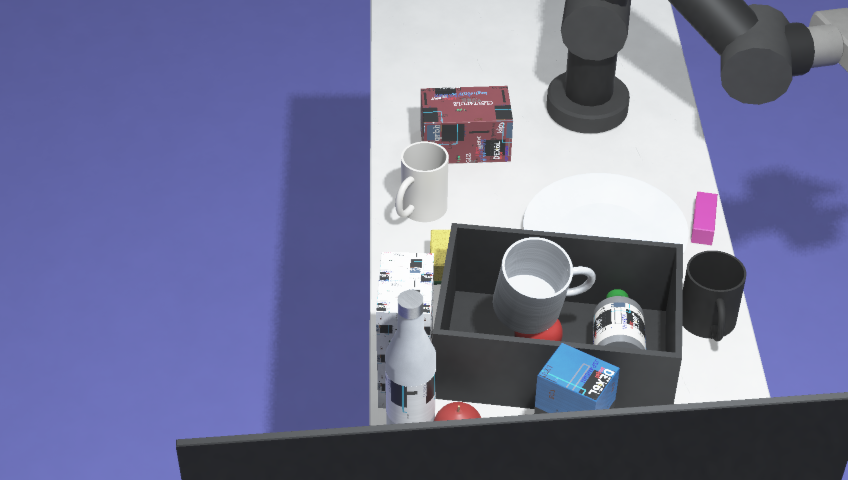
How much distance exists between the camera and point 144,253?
3107mm

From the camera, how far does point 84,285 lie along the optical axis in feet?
9.968

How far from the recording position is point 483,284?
201.2 centimetres

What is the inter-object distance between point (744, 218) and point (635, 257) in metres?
1.319

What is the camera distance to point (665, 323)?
1985mm

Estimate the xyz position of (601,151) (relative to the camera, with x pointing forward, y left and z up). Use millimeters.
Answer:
(2248, -267, 133)

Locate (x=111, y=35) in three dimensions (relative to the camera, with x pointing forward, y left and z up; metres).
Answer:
(3.668, 0.767, 0.502)

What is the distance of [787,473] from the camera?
1330 millimetres

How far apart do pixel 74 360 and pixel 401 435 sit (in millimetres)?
1774

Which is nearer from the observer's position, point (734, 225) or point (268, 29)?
point (734, 225)

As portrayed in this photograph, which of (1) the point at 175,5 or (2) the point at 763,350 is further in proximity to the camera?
(1) the point at 175,5

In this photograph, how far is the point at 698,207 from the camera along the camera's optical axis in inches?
83.26

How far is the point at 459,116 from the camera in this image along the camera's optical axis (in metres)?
2.181

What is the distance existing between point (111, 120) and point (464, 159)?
1.443 metres

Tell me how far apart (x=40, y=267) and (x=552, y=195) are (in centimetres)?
134.7

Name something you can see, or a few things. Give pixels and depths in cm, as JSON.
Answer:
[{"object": "box", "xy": [468, 122], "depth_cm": 217.3}, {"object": "mug", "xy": [711, 305], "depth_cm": 192.8}]

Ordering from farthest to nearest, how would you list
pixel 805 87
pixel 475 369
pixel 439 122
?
pixel 805 87
pixel 439 122
pixel 475 369

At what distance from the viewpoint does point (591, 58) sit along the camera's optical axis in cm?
219.2
